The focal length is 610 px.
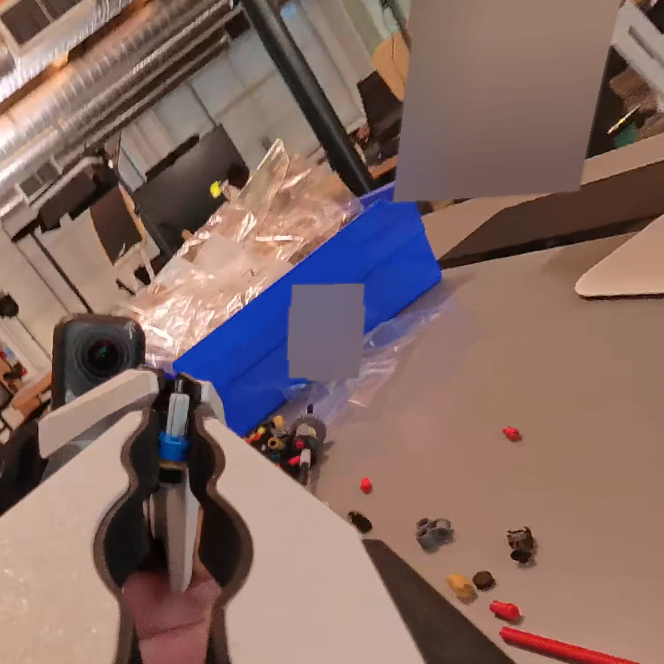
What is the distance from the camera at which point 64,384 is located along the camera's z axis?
0.895 ft

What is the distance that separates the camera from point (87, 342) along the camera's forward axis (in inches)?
11.05

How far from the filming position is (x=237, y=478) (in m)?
0.104

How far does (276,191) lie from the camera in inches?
27.07

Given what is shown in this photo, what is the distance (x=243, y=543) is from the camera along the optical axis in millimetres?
89

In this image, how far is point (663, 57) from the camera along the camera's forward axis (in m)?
0.440

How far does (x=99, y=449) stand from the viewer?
10.6 cm

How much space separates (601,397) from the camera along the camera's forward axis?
0.345 meters

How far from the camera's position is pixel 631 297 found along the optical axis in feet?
1.403
